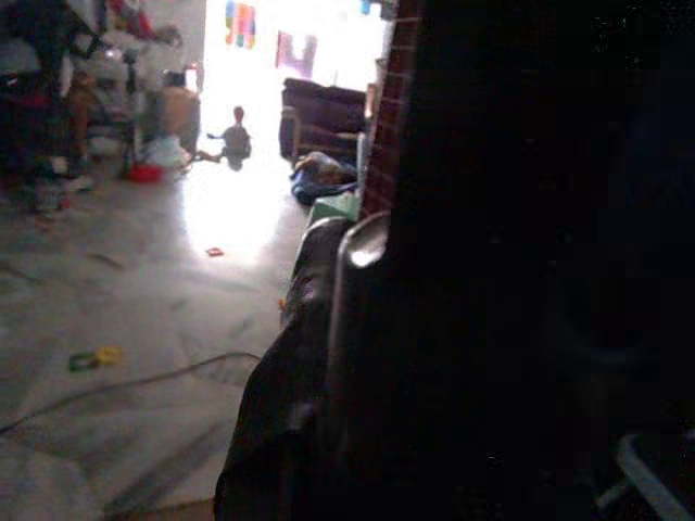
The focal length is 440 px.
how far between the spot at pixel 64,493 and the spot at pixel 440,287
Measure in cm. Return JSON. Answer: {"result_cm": 115}
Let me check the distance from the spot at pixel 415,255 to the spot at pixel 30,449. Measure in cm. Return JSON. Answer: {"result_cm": 125}
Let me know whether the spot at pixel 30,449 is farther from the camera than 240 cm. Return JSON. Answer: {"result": false}
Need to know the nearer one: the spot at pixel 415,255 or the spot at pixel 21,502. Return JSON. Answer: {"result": "spot at pixel 415,255"}
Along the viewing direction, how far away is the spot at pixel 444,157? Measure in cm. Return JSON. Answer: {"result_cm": 6}
